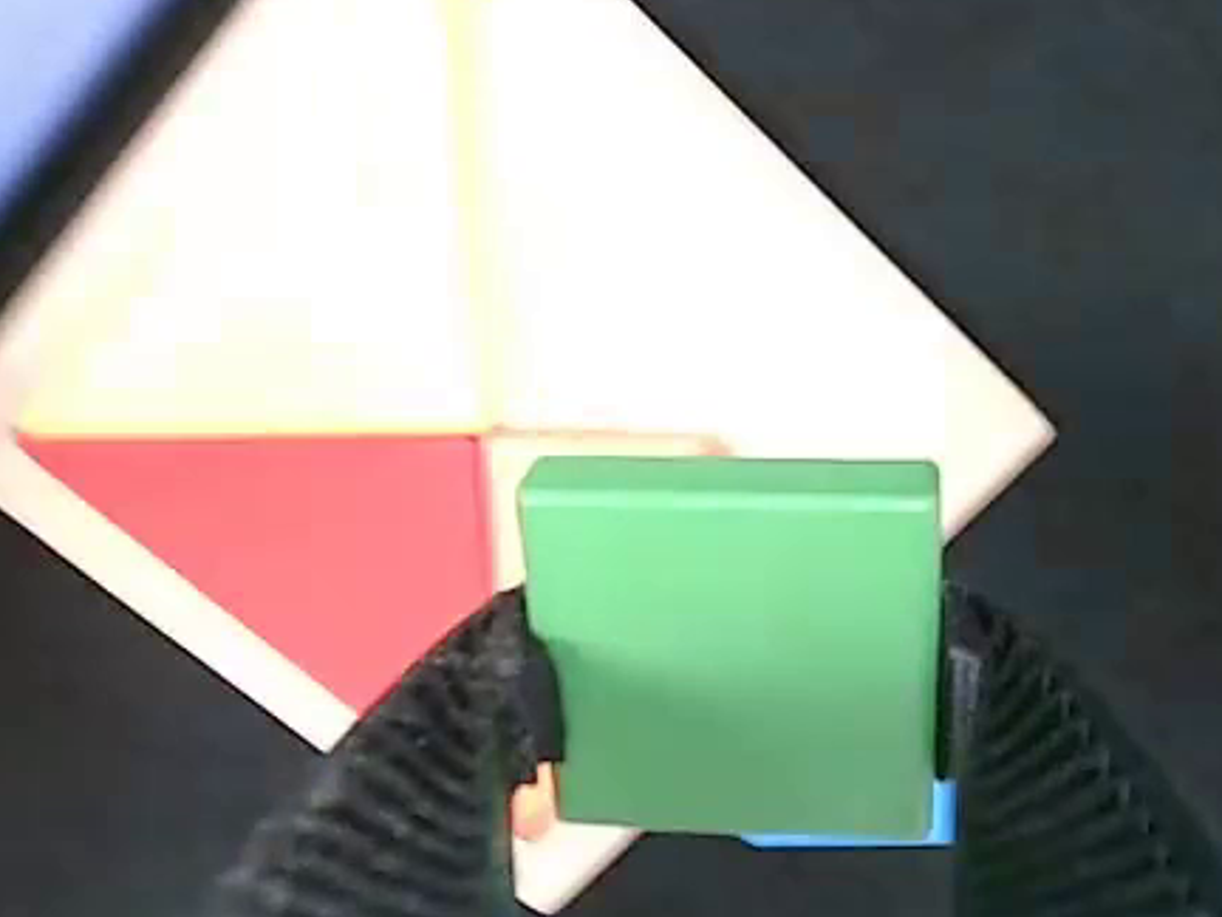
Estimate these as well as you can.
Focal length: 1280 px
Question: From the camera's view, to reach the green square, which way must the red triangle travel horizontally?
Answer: right

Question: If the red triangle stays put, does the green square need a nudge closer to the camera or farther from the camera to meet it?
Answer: farther

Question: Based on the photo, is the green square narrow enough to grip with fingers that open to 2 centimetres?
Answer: No

